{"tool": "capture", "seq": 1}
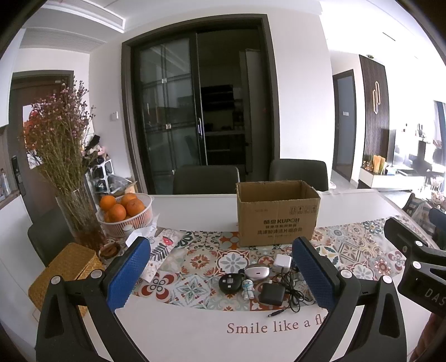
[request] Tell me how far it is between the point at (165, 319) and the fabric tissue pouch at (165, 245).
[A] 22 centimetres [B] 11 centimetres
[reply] [A]
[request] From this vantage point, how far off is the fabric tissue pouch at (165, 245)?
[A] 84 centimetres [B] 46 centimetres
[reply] [B]
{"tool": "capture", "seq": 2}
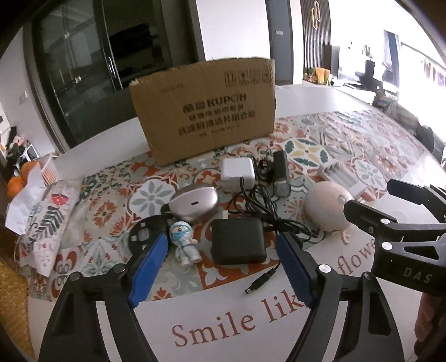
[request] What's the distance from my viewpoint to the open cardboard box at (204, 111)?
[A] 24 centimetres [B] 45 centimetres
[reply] [A]
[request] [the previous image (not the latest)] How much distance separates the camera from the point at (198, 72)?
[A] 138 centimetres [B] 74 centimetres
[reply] [A]
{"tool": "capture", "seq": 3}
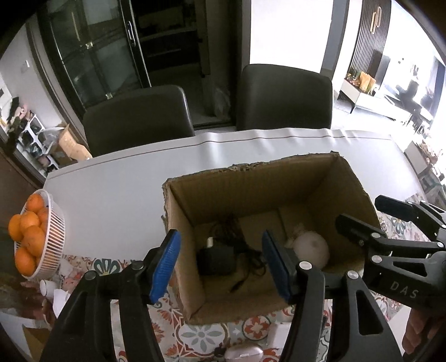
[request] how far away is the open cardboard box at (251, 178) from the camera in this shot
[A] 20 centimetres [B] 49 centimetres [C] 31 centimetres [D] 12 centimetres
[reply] [A]
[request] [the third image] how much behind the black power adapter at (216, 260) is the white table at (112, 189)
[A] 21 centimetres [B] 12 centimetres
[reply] [B]
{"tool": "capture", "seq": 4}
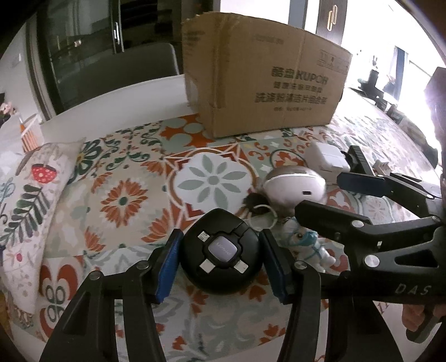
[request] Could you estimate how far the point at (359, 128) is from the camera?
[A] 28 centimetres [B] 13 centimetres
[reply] [A]
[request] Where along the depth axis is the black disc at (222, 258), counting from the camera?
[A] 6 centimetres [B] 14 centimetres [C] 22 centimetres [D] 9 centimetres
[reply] [D]
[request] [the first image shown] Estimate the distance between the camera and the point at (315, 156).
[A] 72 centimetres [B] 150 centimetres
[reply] [B]
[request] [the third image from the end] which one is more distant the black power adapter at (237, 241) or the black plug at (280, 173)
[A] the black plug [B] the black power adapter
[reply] [A]
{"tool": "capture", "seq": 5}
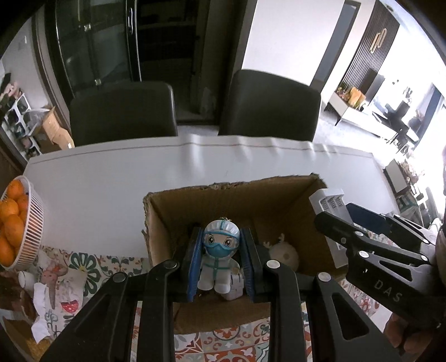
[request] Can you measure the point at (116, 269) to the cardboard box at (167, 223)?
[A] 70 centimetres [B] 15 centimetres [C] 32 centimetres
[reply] [B]
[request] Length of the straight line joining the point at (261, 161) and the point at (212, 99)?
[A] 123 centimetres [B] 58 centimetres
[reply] [A]
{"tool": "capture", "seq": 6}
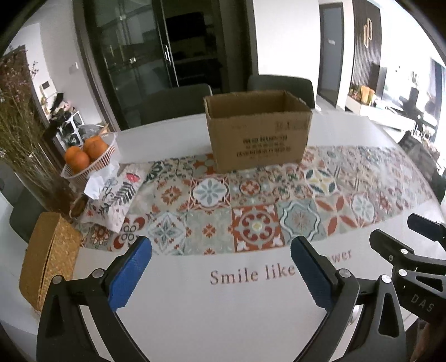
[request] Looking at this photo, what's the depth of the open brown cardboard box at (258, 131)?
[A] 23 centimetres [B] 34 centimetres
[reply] [B]
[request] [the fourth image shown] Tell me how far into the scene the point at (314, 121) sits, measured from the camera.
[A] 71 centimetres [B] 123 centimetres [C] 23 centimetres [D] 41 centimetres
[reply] [C]
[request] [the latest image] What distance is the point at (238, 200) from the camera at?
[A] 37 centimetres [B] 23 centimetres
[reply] [A]
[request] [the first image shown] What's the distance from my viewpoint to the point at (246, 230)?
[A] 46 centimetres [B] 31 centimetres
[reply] [A]
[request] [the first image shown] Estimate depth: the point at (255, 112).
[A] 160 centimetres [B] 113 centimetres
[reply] [A]
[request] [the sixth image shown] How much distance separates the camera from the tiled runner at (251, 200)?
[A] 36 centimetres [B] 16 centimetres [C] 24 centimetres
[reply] [A]
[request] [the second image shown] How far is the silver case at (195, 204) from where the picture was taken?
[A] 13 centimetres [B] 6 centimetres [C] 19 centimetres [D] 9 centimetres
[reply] [C]
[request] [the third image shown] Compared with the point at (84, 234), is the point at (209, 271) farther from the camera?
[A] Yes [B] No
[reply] [B]
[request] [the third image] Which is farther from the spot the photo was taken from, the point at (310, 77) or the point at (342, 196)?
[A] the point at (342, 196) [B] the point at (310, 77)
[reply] [B]
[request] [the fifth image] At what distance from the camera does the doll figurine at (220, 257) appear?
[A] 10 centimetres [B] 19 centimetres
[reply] [A]
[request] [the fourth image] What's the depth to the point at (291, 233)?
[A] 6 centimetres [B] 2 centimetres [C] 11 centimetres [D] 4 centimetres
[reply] [C]
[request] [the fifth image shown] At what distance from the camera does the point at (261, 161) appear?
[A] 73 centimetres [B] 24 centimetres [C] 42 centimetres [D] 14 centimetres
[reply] [C]
